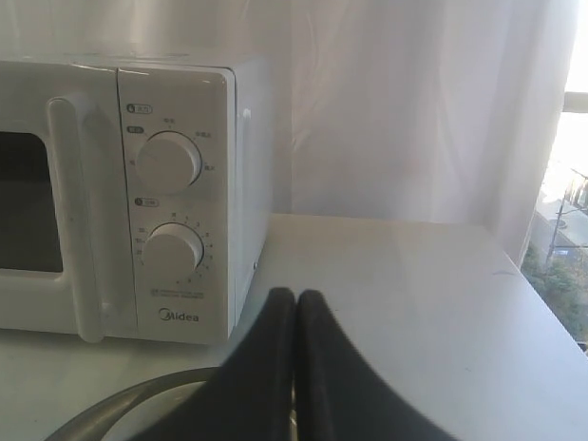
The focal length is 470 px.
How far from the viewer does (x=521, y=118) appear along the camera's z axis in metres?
0.591

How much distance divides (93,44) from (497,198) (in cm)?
58.5

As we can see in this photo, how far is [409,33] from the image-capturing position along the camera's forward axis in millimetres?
572

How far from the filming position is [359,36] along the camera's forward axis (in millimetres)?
580

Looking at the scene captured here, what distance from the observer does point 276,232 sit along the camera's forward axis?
2.037 ft

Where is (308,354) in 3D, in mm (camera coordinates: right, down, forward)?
(3, 24, 87)

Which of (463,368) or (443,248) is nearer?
(463,368)

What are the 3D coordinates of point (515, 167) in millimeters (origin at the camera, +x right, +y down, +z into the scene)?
(291, -70, 615)

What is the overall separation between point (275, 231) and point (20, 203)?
1.056 ft

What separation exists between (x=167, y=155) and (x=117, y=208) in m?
0.062

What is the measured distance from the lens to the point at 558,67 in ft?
1.808

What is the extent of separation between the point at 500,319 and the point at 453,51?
33.0cm

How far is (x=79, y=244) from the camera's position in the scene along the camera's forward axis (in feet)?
1.125

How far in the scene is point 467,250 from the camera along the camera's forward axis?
1.881ft

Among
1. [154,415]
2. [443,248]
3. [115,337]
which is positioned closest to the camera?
[154,415]

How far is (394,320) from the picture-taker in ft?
1.426

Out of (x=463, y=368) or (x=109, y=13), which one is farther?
(x=109, y=13)
